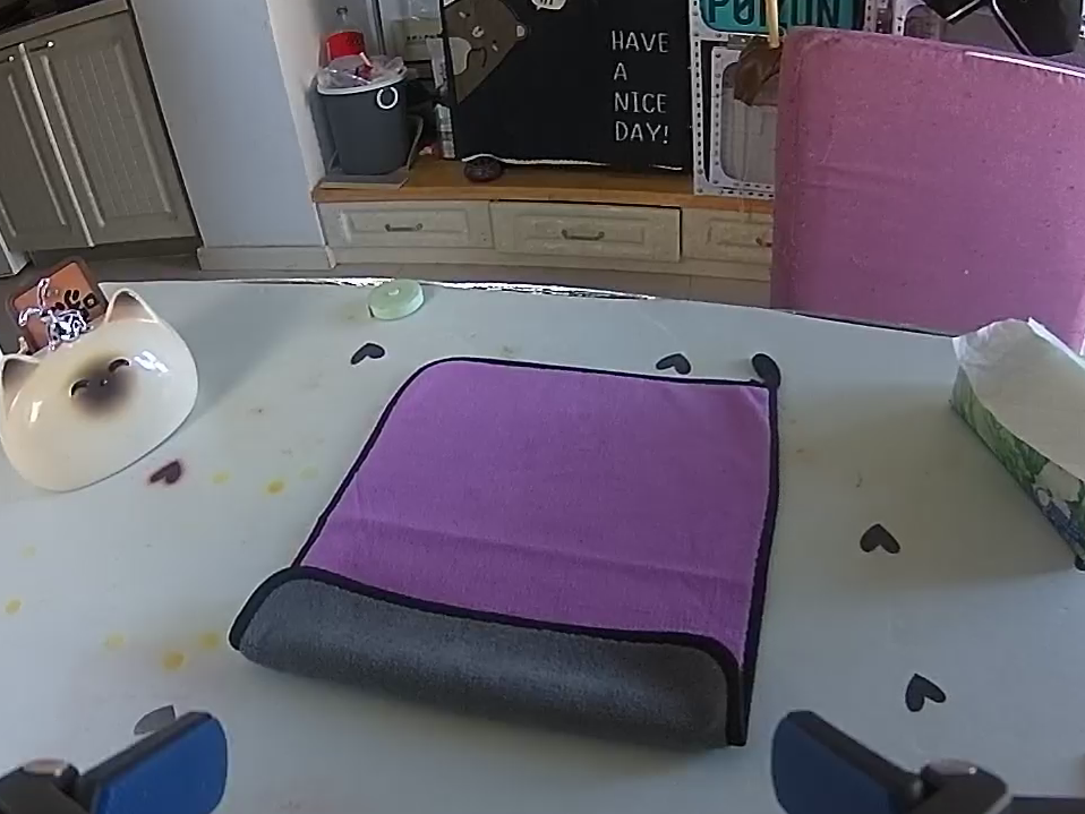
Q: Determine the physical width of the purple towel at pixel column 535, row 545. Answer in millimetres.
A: 295 millimetres
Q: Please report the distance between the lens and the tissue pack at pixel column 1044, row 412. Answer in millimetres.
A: 481 millimetres
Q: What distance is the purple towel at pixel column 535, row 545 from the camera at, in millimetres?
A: 539 millimetres
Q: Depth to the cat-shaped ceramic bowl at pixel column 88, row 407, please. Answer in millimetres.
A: 593 millimetres
